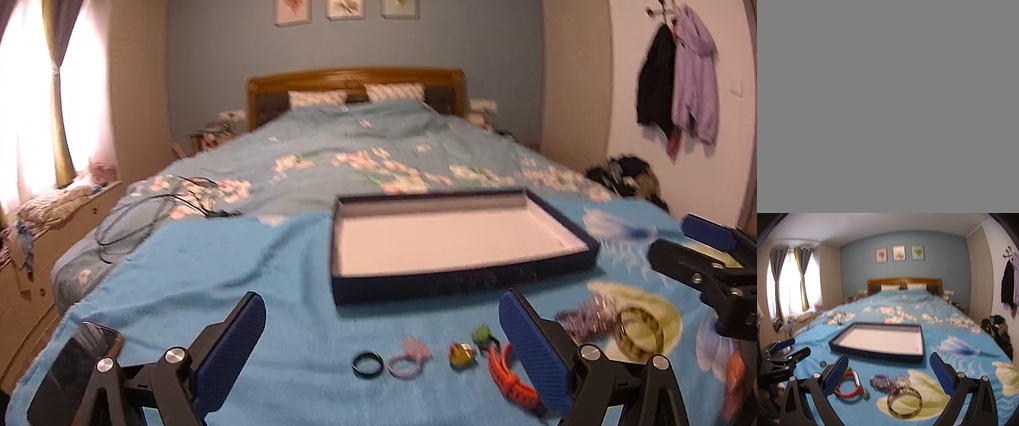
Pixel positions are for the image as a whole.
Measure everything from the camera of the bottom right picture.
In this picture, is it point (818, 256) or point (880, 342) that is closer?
point (880, 342)

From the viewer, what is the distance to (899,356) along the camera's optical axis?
0.779ft

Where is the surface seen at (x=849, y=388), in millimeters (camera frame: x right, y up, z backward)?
(-84, -132, -173)

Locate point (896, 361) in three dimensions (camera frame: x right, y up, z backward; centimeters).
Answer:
(2.2, -8.9, -24.6)

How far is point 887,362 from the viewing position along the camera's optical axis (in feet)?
0.823

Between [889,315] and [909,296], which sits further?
[909,296]

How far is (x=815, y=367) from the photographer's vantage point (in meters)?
0.217

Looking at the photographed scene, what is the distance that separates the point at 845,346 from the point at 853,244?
3.140 metres

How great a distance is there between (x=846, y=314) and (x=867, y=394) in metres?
1.069

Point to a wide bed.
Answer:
(904,311)

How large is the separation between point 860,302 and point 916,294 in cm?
104.5

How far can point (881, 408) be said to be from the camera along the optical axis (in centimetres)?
13.4

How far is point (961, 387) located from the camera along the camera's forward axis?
0.045m

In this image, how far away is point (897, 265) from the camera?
207.6 centimetres

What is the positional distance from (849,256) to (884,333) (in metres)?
2.999

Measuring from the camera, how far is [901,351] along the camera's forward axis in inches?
11.42

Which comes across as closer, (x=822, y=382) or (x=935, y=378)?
(x=822, y=382)

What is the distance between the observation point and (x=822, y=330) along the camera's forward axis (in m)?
0.445
